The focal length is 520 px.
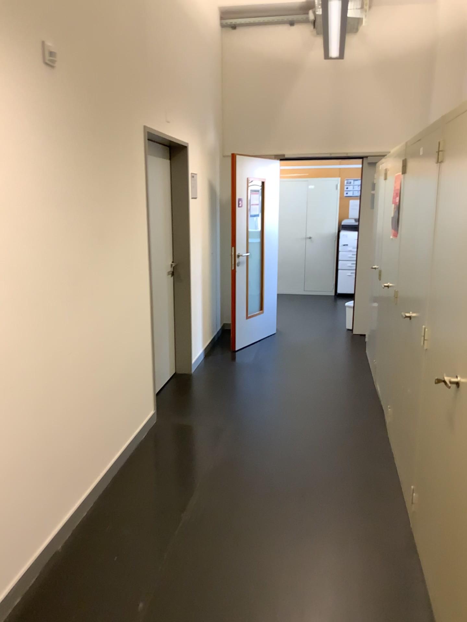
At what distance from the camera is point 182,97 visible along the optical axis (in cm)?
419

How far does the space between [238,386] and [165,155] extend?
2.03 m

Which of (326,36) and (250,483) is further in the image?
(326,36)

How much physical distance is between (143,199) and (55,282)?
1299 mm

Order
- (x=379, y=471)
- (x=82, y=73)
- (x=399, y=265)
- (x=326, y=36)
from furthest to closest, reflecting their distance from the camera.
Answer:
(x=326, y=36) → (x=379, y=471) → (x=399, y=265) → (x=82, y=73)

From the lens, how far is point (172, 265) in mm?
4527

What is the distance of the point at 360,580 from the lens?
215cm

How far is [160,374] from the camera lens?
175 inches

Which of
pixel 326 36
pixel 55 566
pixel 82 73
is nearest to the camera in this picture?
pixel 55 566

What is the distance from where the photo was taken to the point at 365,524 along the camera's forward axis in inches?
99.0

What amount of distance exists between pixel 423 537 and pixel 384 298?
206 cm

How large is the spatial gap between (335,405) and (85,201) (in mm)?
2431

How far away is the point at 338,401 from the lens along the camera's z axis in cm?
403

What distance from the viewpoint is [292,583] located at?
2.14 meters

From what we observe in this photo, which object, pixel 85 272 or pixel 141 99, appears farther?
pixel 141 99

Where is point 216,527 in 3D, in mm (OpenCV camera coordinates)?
(-78, 1079, 2496)

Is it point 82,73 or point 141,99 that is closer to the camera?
point 82,73

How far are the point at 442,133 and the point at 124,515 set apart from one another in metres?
2.32

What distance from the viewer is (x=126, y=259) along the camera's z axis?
3.14 m

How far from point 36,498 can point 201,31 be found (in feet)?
14.4

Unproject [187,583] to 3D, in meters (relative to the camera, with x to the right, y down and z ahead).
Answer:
(-0.19, 1.16, 2.14)

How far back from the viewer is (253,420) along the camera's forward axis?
12.2ft

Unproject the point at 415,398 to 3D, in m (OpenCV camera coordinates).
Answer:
(0.85, 0.44, 2.40)
